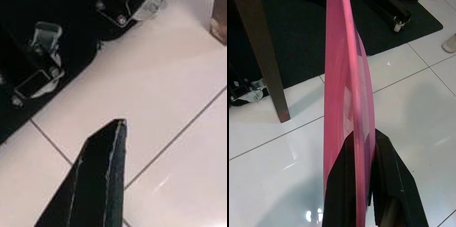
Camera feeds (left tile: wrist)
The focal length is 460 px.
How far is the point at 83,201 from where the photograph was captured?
0.082 metres

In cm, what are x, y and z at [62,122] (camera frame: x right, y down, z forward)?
(-8.2, 1.5, 74.2)

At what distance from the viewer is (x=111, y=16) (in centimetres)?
67.4

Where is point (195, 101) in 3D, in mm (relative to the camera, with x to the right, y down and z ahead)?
(131, -19, 725)

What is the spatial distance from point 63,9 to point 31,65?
0.181 m

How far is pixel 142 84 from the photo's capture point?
743 mm

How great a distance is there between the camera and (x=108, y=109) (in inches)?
29.09

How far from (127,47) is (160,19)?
7.6cm

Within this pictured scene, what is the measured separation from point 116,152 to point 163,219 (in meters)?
0.611

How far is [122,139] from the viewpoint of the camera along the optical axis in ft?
0.348

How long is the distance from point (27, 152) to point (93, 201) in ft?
2.196

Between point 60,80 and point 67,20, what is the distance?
105mm

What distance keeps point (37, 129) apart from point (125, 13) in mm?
236

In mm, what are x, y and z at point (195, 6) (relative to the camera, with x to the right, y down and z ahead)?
(141, -185, 768)

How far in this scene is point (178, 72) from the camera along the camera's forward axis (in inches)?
29.15

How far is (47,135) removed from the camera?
74.0 centimetres

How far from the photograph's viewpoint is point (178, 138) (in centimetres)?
71.3

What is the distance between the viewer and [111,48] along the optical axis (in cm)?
76.6
